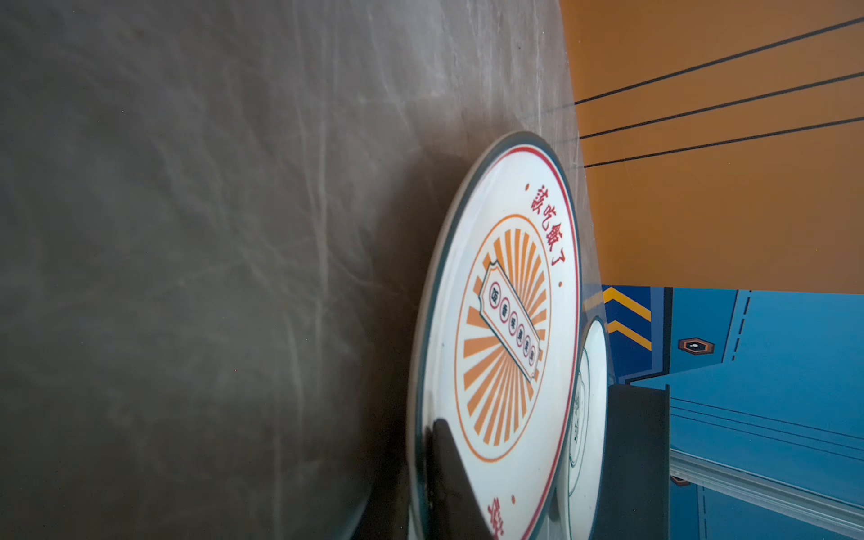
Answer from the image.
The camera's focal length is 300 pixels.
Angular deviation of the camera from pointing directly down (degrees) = 53
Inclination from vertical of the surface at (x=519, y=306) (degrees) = 87
